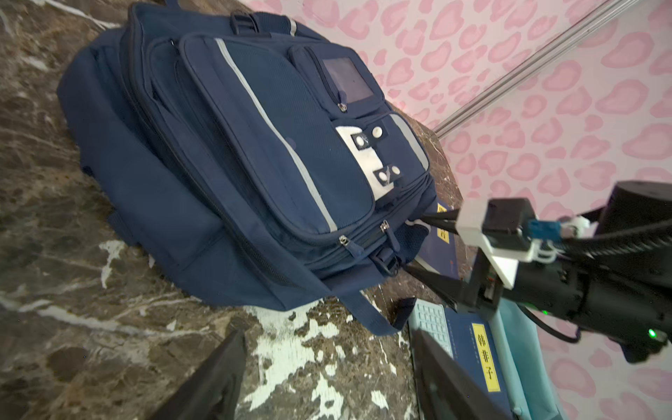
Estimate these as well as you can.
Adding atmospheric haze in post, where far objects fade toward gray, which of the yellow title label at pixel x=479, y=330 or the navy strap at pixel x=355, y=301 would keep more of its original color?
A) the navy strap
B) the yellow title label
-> A) the navy strap
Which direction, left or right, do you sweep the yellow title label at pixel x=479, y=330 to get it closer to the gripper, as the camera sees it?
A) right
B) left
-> B) left
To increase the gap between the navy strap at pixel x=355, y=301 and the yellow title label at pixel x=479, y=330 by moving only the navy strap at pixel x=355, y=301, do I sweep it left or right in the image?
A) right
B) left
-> B) left
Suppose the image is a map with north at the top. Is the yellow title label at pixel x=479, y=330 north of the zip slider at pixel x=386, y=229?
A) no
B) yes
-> A) no
